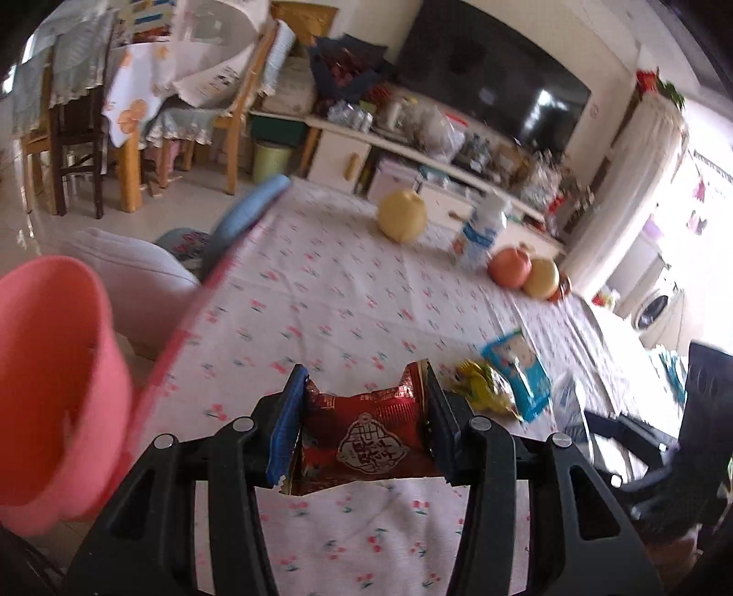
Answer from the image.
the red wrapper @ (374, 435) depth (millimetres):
93
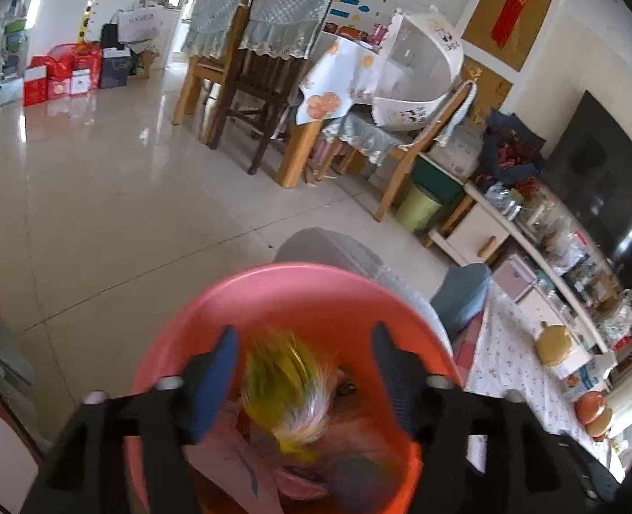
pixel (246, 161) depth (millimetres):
1388
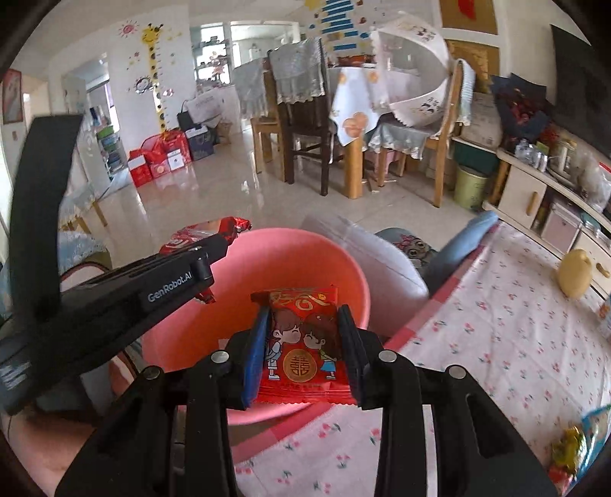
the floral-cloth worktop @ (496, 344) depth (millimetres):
185
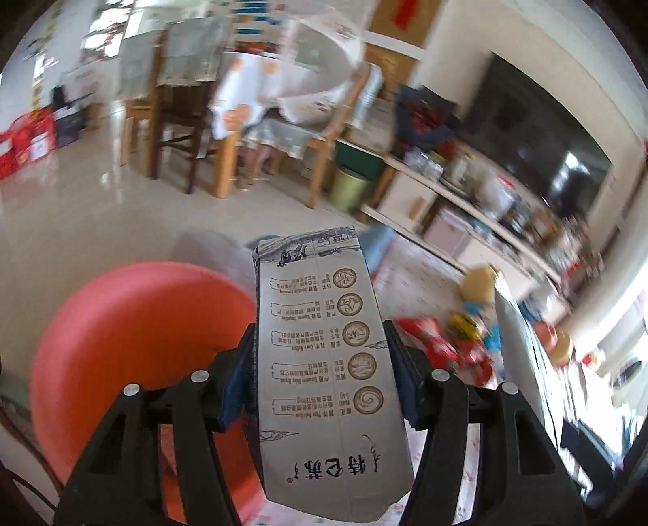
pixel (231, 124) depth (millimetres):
976
